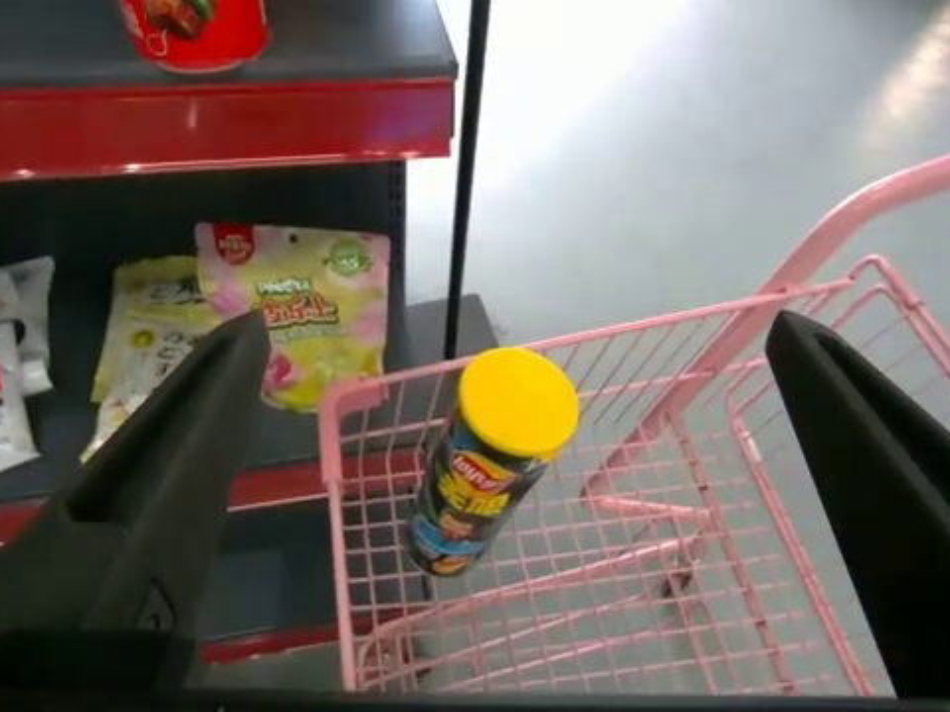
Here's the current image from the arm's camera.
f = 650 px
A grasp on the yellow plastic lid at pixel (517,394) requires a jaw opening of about 6.6 cm.
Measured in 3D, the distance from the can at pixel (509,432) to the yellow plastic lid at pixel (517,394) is 2.2 cm.
